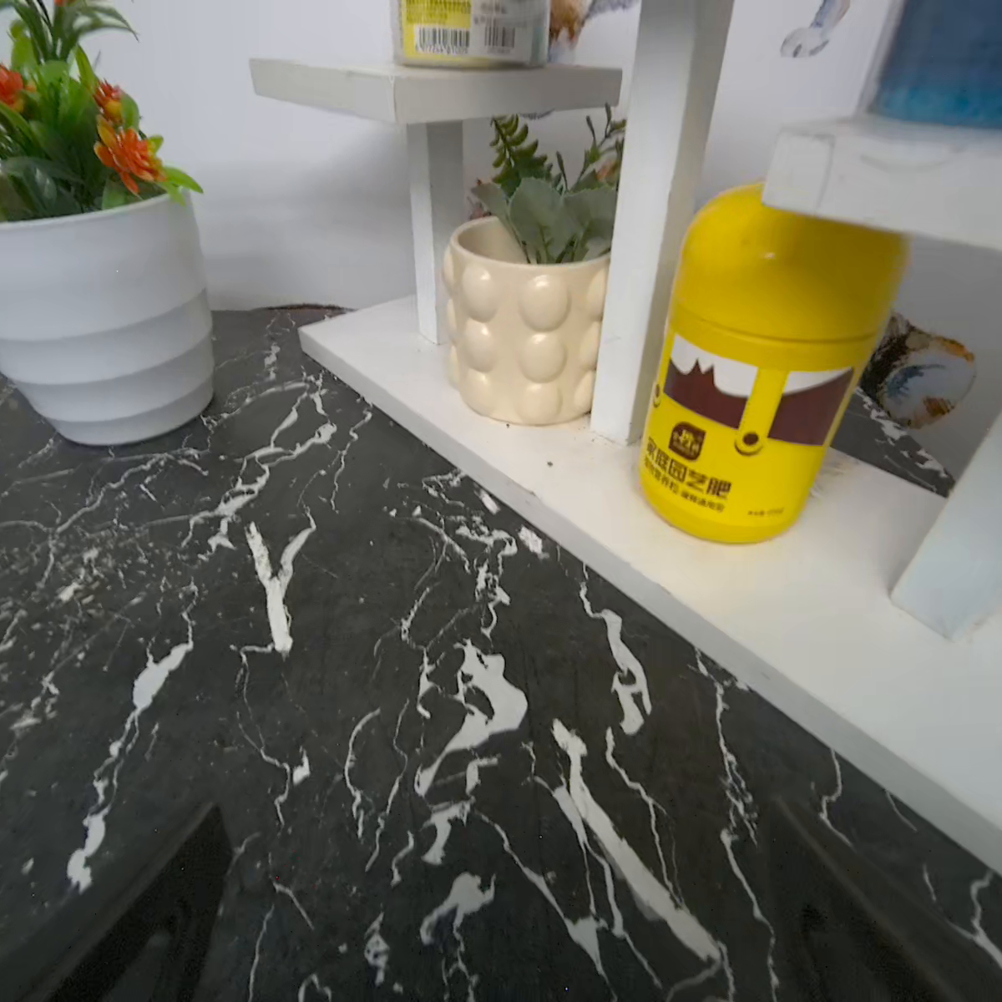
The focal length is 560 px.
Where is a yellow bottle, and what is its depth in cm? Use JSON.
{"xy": [754, 365], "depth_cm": 19.0}
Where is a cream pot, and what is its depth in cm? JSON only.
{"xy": [520, 339], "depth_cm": 28.4}
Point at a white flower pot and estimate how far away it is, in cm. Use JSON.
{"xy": [95, 330], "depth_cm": 27.7}
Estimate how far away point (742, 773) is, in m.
0.189
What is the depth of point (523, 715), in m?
0.204
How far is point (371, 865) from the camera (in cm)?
16.8
